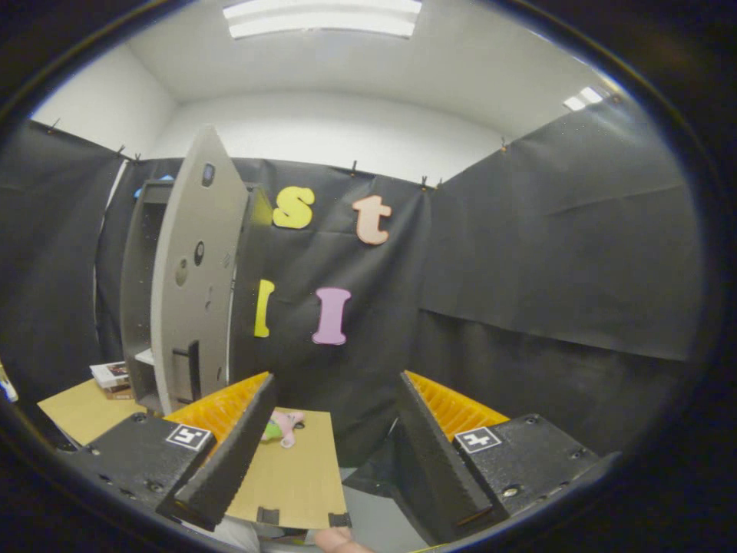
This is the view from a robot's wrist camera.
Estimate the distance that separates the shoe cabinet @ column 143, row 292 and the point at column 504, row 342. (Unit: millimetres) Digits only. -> 1190
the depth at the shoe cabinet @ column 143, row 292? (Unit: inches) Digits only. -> 22
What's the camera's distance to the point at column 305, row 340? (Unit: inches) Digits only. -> 44
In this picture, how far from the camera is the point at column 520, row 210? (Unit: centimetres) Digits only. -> 65
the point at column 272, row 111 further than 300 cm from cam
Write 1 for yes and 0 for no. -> 0
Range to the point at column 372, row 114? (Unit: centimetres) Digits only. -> 132
